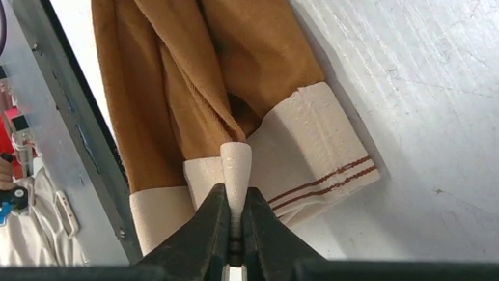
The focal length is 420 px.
Where is the fabric at (x=207, y=61) left-right relative to the gripper fingers, and how far? A rough figure will do.
left by 10mm
From where this photo was taken, how far away is the fabric at (x=207, y=61)?
A) 323mm
B) 159mm
B) 159mm
